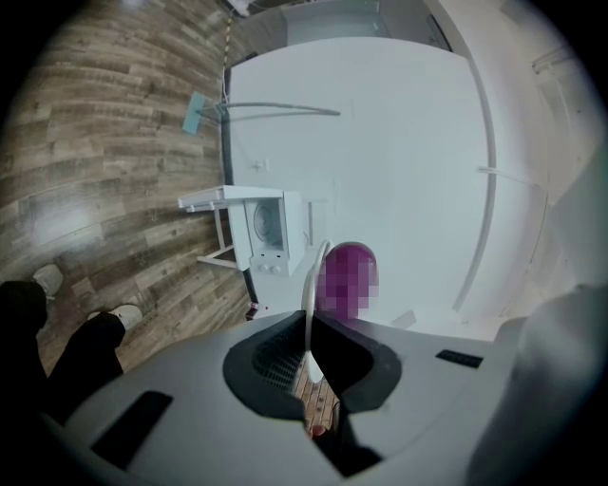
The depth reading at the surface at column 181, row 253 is 72.4 cm.
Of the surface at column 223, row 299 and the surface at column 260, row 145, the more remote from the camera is the surface at column 223, row 299.
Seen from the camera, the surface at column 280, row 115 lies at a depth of 77.9 cm.
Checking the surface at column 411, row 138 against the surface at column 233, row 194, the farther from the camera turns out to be the surface at column 411, row 138.
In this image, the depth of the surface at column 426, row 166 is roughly 67.6 cm.
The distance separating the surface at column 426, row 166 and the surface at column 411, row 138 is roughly 19.8 cm.
